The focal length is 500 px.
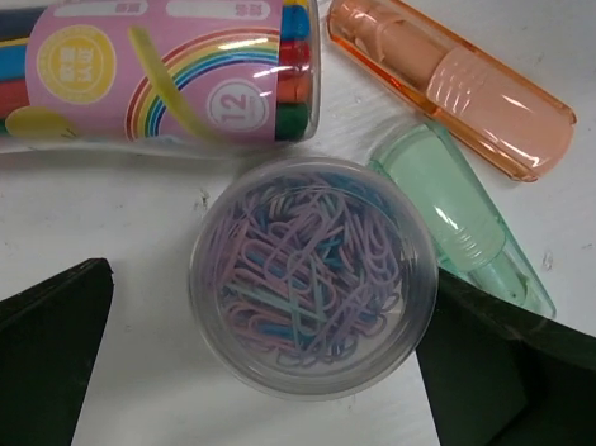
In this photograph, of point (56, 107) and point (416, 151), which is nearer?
point (56, 107)

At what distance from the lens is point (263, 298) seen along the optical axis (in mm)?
112

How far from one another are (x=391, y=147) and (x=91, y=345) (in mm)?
106

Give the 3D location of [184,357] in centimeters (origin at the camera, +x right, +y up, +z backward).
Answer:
(-3.9, -4.7, -17.1)

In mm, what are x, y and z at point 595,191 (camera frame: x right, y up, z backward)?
(101, 11, -172)

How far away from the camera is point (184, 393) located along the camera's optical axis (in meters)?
0.173

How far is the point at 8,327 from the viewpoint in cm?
9.2

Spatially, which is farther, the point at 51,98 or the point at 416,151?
the point at 416,151

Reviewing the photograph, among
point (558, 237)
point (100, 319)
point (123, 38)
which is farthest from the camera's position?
point (558, 237)

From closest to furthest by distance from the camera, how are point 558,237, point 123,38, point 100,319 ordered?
point 123,38 < point 100,319 < point 558,237

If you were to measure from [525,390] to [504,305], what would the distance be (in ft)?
0.083

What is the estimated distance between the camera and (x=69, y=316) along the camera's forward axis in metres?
0.120

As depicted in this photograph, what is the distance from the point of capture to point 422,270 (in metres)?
0.114

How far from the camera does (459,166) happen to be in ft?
0.512

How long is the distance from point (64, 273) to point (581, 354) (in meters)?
0.117

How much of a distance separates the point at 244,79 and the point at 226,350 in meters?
0.062

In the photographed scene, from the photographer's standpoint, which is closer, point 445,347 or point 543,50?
point 445,347

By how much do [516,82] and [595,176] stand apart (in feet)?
0.156

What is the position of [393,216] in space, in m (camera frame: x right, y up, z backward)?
(0.021, 0.002, -0.111)

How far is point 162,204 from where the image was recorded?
161 mm

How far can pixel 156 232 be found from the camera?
0.534 ft

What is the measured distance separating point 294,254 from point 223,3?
6.1 cm

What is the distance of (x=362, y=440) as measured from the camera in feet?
0.593
